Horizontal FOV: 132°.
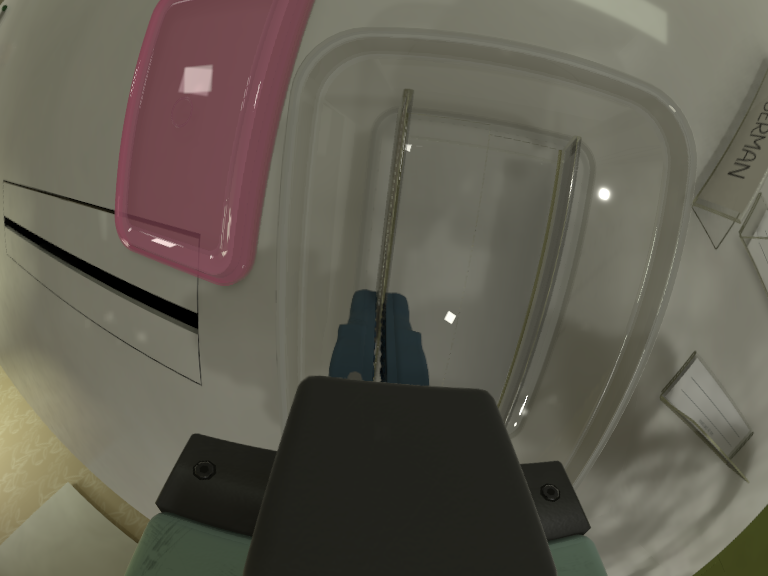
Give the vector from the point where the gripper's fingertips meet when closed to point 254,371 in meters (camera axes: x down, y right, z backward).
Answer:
(0.061, -0.107, -0.093)

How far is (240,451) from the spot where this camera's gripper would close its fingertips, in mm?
118

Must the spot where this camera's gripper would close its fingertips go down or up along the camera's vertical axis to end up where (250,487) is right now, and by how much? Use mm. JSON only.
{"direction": "down", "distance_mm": 26}

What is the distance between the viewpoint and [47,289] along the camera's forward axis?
32.4 cm

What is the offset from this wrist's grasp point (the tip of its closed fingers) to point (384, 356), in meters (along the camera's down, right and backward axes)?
(0.015, 0.003, 0.050)

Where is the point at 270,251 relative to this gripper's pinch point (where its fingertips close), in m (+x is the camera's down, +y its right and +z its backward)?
(-0.035, -0.078, -0.057)

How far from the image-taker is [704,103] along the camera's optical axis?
130mm

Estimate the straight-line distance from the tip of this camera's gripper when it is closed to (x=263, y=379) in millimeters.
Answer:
152

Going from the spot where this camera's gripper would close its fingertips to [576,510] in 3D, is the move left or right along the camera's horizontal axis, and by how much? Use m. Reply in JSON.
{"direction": "right", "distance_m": 0.040}

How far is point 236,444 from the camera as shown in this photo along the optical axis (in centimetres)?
5.7

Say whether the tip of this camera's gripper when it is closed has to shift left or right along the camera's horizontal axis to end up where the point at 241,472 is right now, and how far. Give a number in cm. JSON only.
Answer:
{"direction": "left", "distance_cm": 2.4}

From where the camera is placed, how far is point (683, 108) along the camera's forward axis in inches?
5.40

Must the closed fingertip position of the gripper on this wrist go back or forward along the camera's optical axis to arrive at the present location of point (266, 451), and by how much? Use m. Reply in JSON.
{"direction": "back", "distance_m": 0.111}

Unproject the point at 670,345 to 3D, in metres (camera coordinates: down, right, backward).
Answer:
(0.044, 0.219, -0.185)

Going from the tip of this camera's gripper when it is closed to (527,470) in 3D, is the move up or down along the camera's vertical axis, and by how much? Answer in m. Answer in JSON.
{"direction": "down", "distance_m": 0.029}

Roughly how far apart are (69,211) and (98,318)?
138mm

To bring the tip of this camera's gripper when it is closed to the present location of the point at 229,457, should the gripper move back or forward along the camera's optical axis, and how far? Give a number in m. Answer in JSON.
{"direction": "back", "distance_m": 0.115}

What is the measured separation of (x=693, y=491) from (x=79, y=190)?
794mm

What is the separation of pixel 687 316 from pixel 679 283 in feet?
0.099

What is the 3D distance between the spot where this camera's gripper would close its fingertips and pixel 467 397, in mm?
122
